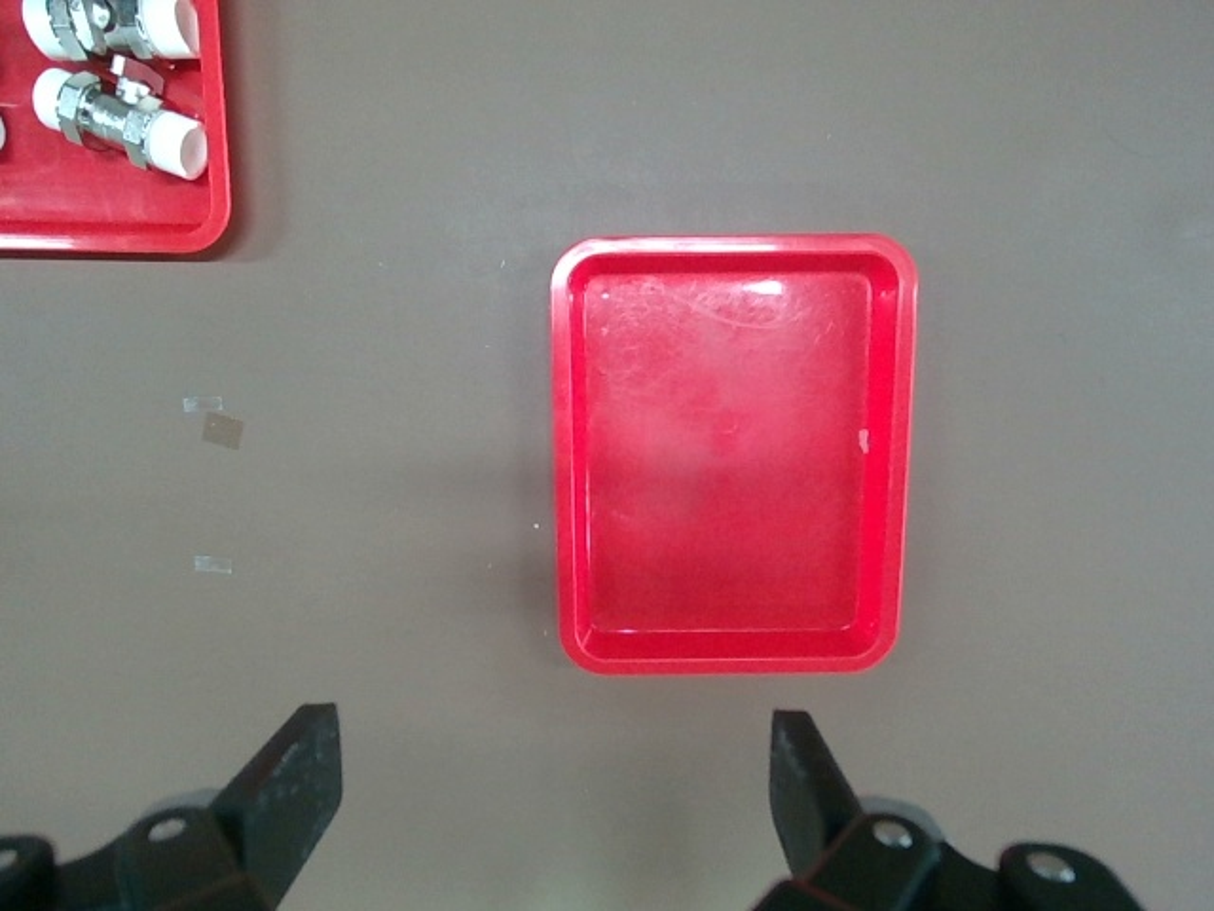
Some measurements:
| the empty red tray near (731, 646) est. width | 10.4 in |
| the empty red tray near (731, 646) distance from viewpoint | 23.0 in |
